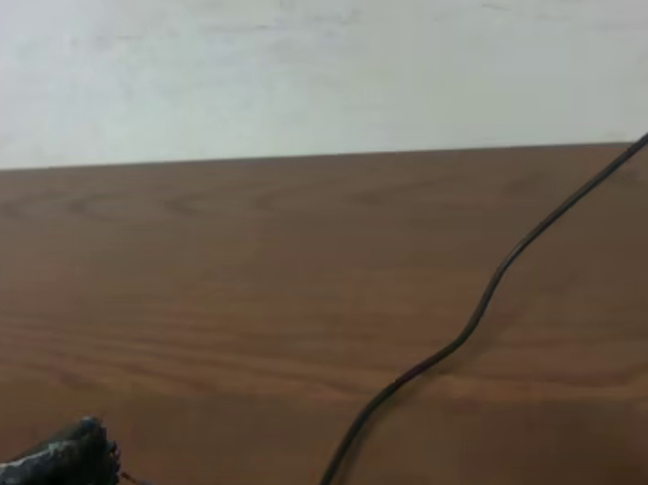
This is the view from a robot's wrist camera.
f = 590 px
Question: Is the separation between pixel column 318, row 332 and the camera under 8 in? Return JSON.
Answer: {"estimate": false}

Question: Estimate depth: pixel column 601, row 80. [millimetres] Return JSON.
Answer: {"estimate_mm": 531}

